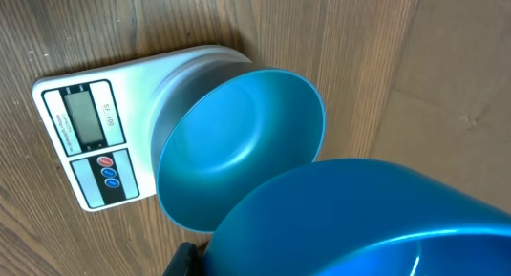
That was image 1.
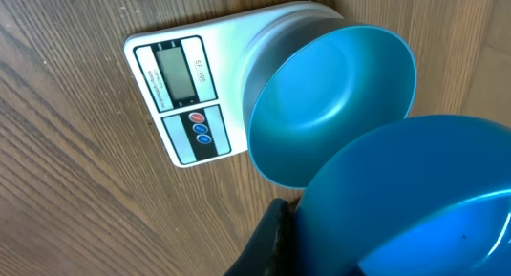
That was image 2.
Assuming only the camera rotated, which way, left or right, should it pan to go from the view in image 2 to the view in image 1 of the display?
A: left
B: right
B: right
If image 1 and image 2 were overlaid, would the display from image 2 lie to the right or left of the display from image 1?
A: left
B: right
B: right
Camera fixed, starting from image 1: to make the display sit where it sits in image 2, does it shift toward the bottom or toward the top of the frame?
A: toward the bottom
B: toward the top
B: toward the top
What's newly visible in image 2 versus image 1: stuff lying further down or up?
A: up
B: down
B: down
